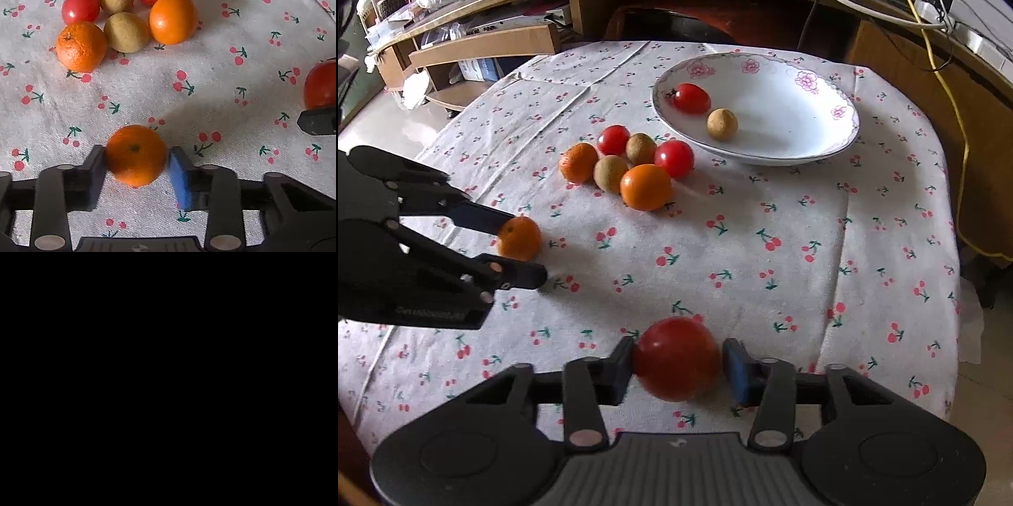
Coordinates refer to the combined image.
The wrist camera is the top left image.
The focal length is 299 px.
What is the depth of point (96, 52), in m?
0.174
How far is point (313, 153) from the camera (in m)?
0.163
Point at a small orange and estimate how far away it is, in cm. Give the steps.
Position in the image: (136, 156)
Endpoints: (116, 130), (154, 180)
Size in pixels = √((154 − 116)² + (180 − 130)²) = 63 px
Real size ≈ 3.0 cm
Depth = focal length × real size ÷ size in pixels = 299 × 3.0 ÷ 63 = 14.2 cm
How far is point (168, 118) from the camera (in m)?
0.176
